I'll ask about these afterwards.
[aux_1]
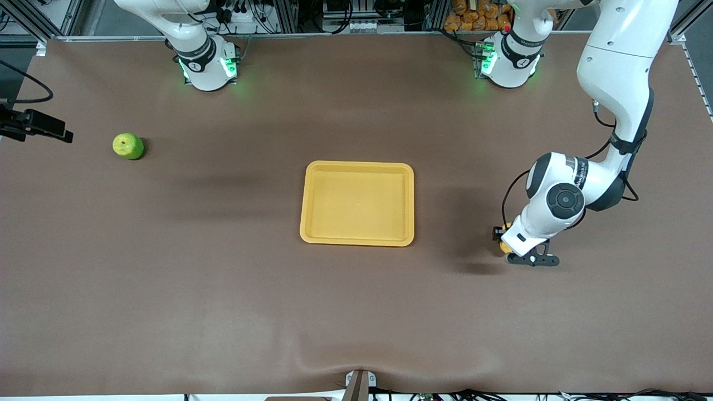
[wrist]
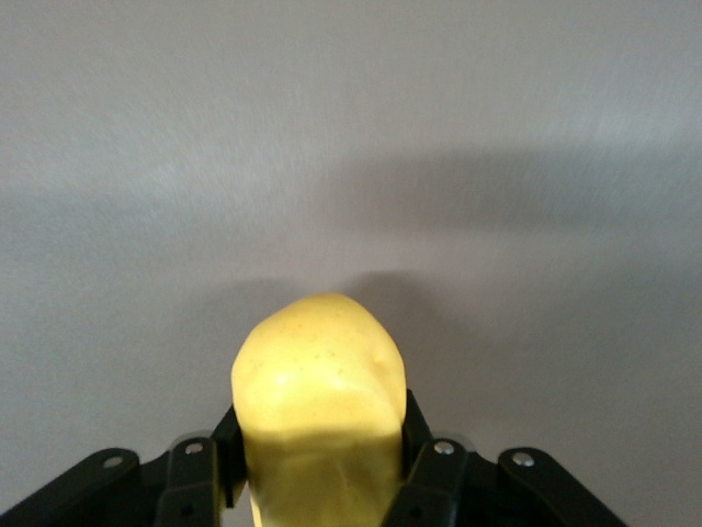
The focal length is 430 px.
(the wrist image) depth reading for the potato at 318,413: 12.3 centimeters
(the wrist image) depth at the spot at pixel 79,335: 19.5 centimeters
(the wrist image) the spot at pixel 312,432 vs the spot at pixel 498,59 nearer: The spot at pixel 312,432
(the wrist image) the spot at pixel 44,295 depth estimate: 19.3 centimeters
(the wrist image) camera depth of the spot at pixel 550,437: 18.6 centimeters
